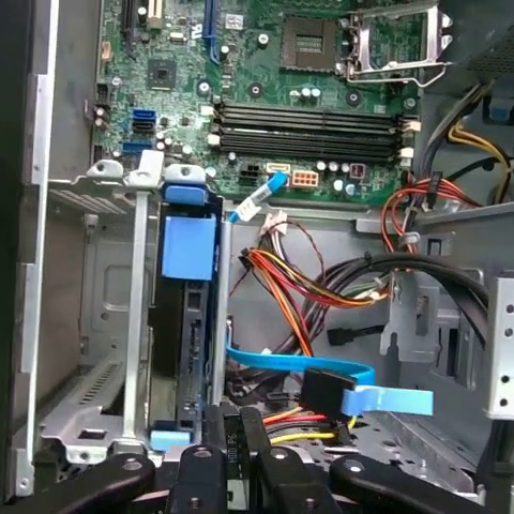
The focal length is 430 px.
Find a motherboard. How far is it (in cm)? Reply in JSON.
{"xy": [231, 86], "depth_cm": 32.0}
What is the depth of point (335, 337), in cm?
33.7
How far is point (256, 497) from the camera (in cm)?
11.0
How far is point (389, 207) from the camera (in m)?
0.329
